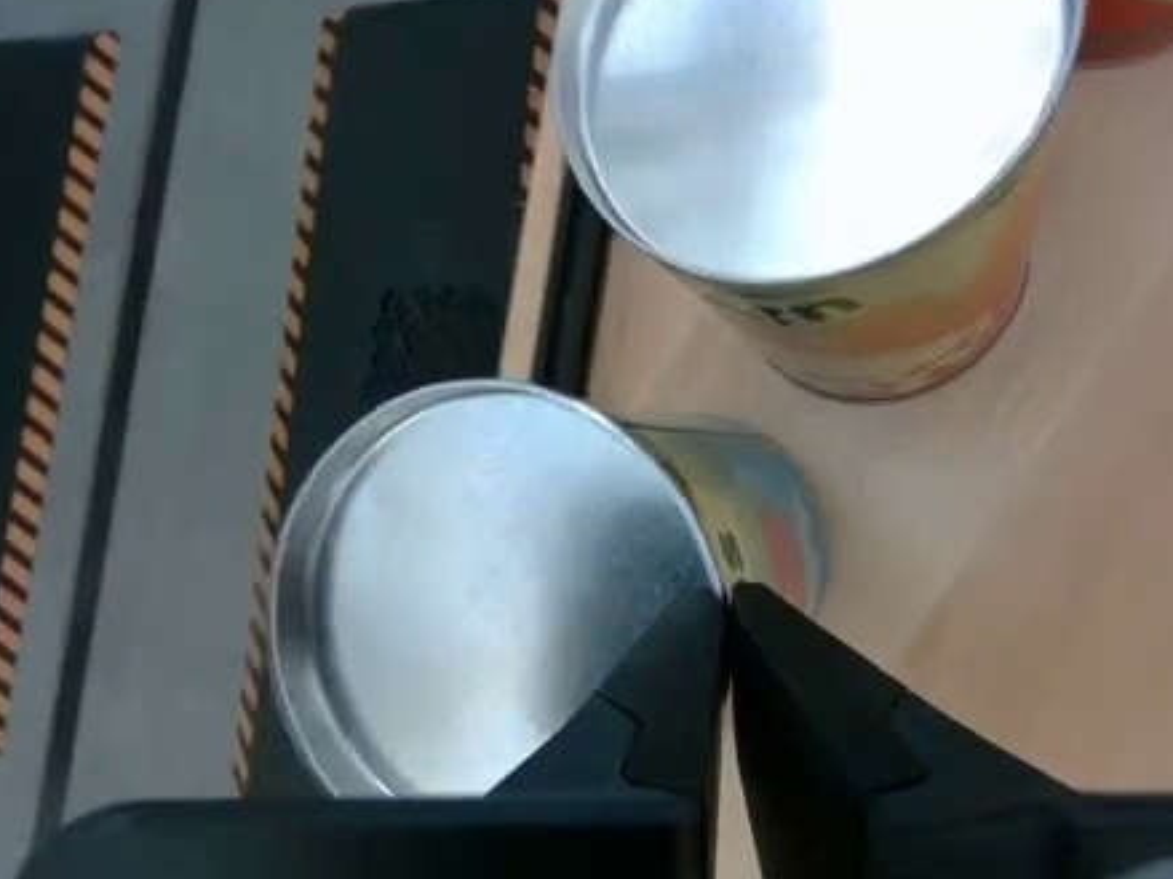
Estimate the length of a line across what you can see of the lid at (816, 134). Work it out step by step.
True span ~ 5.9 cm
Opposite edges: (567, 134), (1035, 134)
Apparent span = 1035 - 567 = 468 px
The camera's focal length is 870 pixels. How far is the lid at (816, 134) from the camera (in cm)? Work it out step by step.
Depth = focal length * true span / apparent span = 870 * 5.9 / 468 = 11.0 cm
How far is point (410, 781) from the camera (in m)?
0.122
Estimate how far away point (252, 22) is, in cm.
162.7
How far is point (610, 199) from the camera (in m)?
0.116
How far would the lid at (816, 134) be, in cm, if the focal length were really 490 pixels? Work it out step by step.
Depth = focal length * true span / apparent span = 490 * 5.9 / 468 = 6.2 cm
